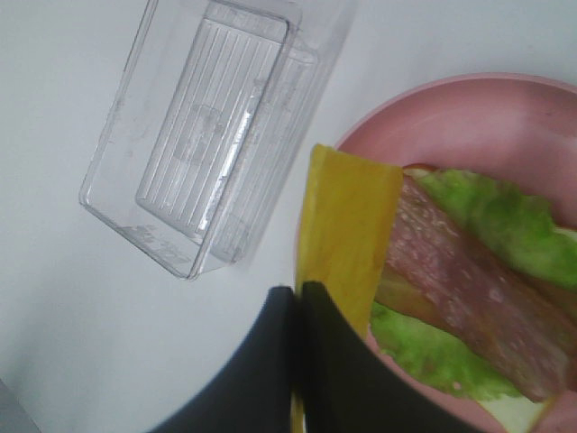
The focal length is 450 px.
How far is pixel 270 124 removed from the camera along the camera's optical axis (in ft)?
1.11

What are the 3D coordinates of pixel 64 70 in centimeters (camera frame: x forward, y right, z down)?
(46.7, -23.0, -13.3)

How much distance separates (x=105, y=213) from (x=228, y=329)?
0.13 m

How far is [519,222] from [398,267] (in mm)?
65

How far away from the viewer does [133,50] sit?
1.146ft

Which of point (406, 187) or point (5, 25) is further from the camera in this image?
point (5, 25)

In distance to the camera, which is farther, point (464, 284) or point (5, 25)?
point (5, 25)

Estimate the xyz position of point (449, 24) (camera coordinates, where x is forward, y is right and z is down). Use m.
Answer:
(0.281, 0.099, -0.109)

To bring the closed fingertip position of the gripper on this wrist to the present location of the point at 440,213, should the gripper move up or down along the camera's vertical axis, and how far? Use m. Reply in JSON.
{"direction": "up", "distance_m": 0.024}

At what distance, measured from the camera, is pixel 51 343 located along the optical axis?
0.45 metres

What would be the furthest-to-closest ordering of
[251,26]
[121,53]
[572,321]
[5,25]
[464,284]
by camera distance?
[5,25], [121,53], [251,26], [464,284], [572,321]

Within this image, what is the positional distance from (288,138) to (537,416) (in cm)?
22.1

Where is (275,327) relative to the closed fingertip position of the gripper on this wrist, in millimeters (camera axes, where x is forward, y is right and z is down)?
(-27, -3, -5)

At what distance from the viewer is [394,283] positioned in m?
0.25

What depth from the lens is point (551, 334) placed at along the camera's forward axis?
0.21m

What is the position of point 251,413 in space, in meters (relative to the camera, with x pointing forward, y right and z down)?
(0.065, -0.005, 0.031)

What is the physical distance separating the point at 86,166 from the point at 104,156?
0.296 ft

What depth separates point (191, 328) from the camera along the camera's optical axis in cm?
35.9

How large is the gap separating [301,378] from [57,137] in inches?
17.38

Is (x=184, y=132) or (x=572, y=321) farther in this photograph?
(x=184, y=132)

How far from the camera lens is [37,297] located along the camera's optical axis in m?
0.46

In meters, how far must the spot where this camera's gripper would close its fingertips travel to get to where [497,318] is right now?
0.15

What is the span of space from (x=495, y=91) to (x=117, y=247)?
1.078ft

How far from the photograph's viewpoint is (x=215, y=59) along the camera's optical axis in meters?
0.37

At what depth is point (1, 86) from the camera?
521 millimetres

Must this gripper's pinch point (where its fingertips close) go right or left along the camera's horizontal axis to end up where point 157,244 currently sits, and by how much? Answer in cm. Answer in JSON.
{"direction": "left", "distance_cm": 9.8}

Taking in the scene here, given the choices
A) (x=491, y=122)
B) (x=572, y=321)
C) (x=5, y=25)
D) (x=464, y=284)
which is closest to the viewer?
(x=572, y=321)
